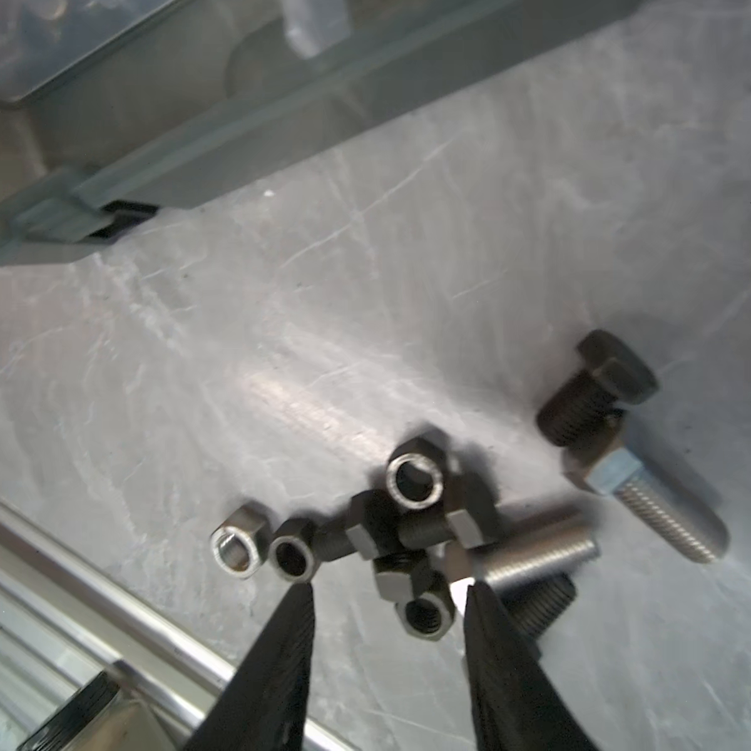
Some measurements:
(1) Seen from the reverse side of a transparent slide of this photo, which side of the silver nut at (238,549) is the black nut at (426,614) on: left or right?
Solution: Left.
(2) Suppose someone pokes the silver nut at (238,549) so it slides left in the picture; does it go toward the centre or away from the centre of the frame?
Solution: Away from the centre.
